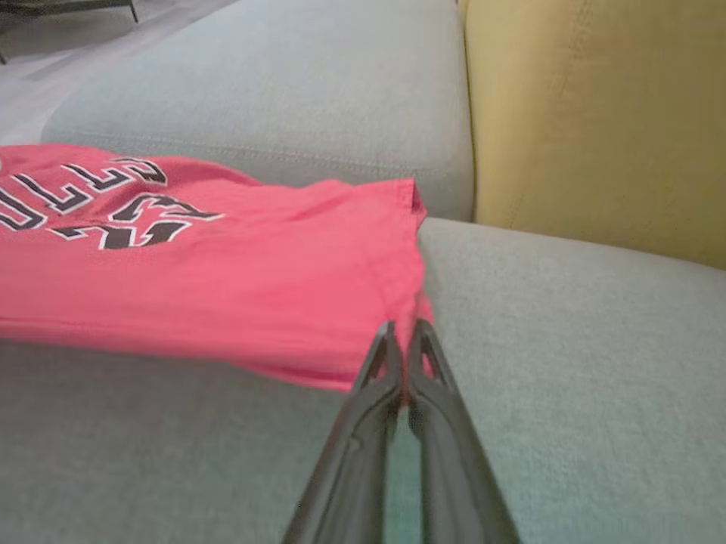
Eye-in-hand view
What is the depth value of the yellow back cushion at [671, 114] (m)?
0.283 m
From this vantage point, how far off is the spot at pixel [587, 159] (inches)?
12.9 in
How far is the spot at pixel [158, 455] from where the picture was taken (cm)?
15.4 cm
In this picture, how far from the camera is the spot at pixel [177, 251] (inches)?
8.2 in
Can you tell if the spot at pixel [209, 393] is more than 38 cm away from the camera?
No
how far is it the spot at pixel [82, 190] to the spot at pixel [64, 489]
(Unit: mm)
203 mm
